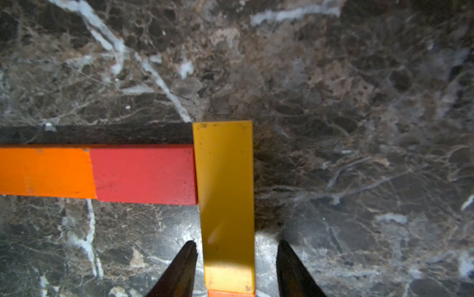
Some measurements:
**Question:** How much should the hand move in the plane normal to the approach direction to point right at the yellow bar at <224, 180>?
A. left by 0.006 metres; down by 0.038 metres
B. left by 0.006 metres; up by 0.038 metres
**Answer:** B

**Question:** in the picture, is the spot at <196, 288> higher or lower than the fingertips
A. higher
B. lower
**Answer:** B

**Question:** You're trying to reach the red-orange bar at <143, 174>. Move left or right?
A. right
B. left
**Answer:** B

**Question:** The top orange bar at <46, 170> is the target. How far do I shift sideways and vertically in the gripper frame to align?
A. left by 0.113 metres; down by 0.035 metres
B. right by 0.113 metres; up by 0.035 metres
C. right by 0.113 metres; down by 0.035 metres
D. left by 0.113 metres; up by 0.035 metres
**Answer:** D

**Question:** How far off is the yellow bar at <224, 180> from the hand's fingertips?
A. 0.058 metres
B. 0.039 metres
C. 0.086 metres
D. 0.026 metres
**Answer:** B

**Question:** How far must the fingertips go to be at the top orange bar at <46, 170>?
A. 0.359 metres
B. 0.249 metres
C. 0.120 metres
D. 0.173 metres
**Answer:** C

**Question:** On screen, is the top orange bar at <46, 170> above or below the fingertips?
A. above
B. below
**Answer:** A

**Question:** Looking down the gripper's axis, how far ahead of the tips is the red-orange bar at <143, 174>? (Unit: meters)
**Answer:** 0.013 metres.

